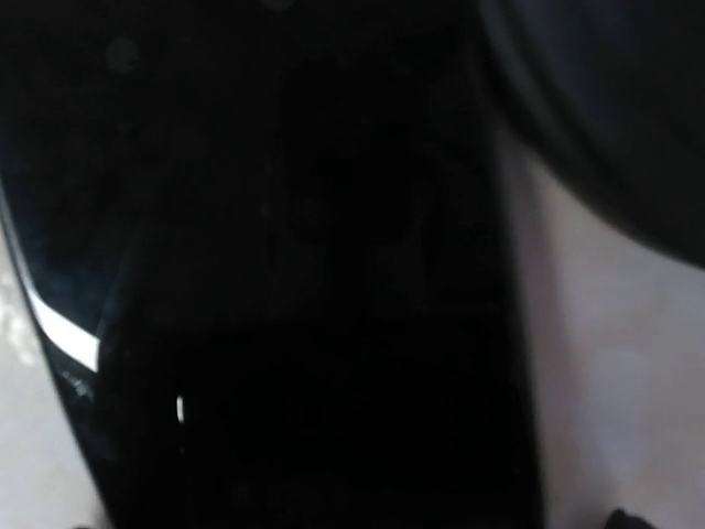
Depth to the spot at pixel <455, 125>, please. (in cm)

7.3 cm

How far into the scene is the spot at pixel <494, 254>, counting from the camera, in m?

0.078 m

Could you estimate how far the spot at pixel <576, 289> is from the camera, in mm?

84 mm

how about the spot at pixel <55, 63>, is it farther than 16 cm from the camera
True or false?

False

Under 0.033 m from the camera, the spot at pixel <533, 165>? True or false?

False

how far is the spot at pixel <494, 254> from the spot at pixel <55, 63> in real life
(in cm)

6.7 cm

